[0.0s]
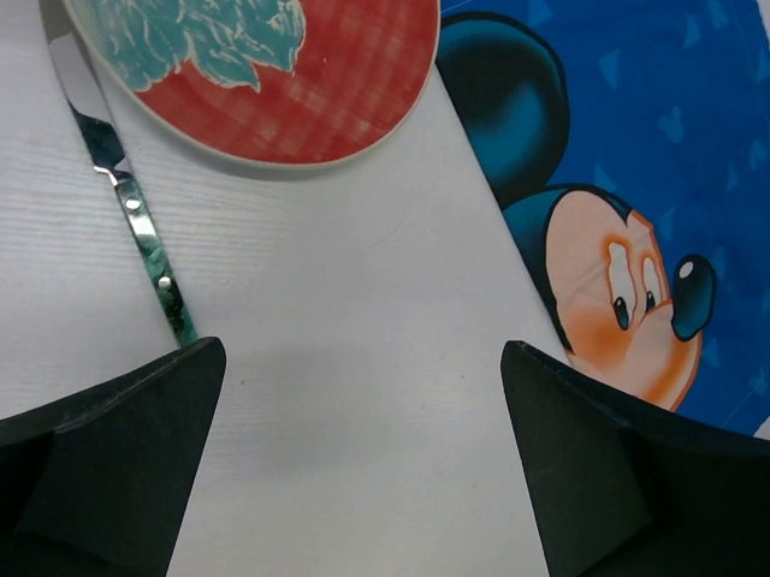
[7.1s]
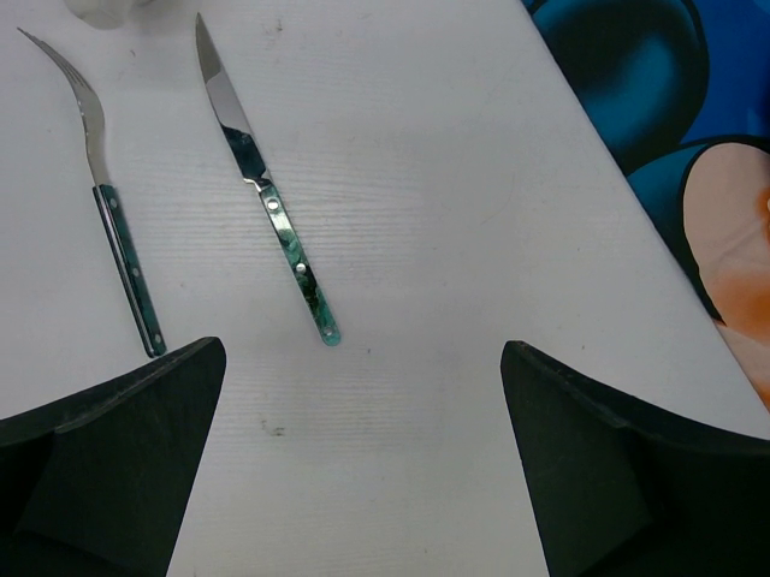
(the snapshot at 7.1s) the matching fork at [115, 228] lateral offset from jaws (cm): left: 16.3
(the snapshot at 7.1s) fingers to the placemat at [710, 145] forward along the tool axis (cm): 23.4
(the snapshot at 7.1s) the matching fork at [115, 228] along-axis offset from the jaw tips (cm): 13.7
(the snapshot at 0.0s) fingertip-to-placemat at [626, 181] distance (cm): 38.1
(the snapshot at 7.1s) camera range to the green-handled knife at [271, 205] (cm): 31.4
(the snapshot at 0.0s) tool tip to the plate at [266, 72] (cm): 20.4
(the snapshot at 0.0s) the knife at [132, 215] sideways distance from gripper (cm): left: 13.0
